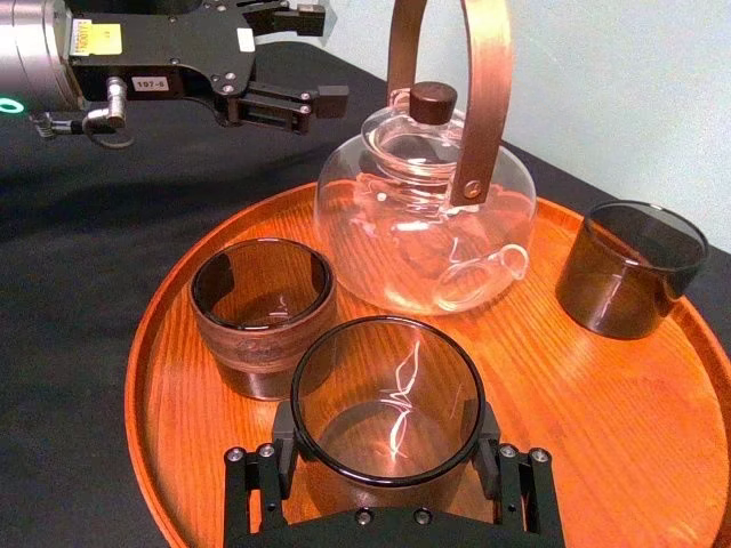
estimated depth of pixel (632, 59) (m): 0.36
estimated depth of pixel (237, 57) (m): 0.26
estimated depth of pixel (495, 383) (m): 0.25
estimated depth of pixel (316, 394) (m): 0.18
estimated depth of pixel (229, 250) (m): 0.24
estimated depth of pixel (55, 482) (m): 0.21
